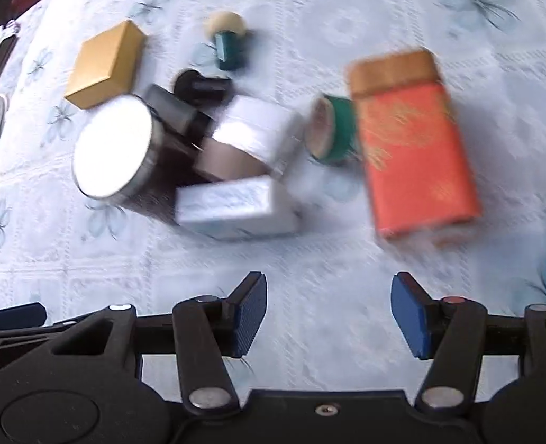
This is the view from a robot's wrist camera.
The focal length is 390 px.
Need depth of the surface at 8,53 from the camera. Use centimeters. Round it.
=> 63 cm.
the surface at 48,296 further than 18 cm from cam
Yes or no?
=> Yes.
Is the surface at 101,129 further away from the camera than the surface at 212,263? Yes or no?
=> No.
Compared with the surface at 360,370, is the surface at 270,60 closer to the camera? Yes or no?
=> No.
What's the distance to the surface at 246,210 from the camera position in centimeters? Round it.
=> 26 cm.
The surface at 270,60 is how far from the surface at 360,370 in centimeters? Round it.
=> 28 cm.
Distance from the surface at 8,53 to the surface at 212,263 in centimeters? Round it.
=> 70 cm.
